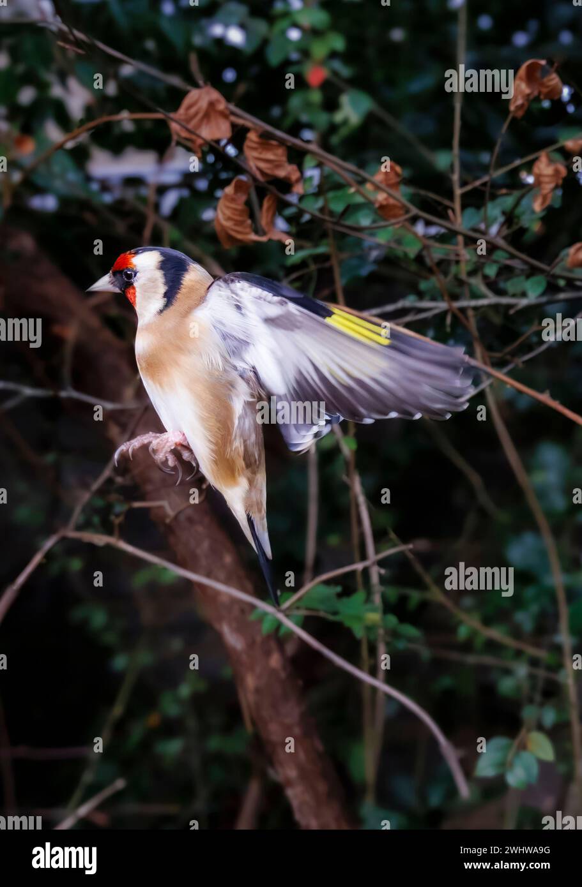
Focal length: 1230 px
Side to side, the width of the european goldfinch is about 12.8 cm.
